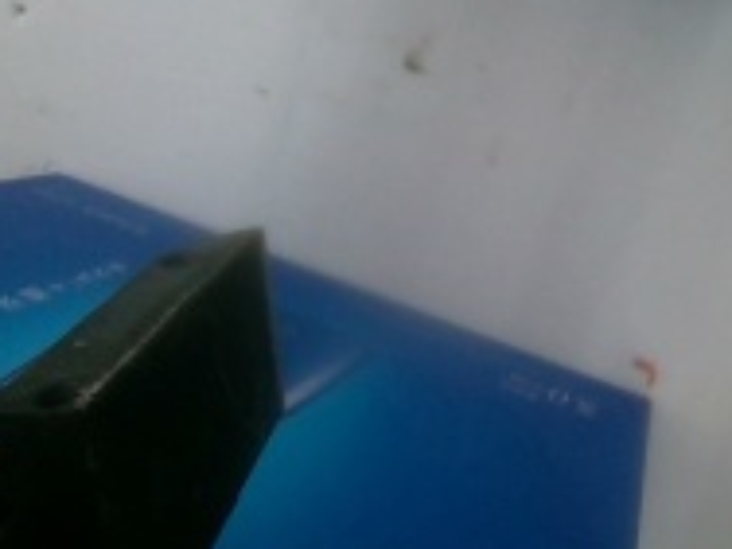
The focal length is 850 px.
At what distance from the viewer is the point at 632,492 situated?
0.227m

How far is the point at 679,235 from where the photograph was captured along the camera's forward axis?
273 millimetres

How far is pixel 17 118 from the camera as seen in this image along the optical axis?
354mm

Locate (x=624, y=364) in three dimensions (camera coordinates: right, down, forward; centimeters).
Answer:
(9.2, 3.2, 29.1)

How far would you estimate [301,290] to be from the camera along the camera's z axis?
30.7 centimetres

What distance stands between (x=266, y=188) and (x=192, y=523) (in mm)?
242

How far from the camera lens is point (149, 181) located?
1.116 ft

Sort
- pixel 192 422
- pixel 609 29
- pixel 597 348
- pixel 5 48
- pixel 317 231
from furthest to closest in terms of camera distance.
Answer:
pixel 5 48, pixel 317 231, pixel 597 348, pixel 609 29, pixel 192 422

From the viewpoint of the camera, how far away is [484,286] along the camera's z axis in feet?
0.992

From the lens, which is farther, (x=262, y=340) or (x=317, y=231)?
(x=317, y=231)

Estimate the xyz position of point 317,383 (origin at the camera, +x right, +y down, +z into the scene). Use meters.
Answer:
(-0.012, 0.031, 0.246)

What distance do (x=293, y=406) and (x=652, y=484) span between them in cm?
14.6

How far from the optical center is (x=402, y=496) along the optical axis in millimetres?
204

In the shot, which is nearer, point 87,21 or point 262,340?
point 262,340

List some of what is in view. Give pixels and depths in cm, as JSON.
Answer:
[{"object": "box", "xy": [344, 441], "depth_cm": 22.0}]

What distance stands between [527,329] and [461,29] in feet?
0.354

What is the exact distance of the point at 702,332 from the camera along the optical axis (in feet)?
0.913

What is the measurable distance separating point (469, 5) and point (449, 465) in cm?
15.3
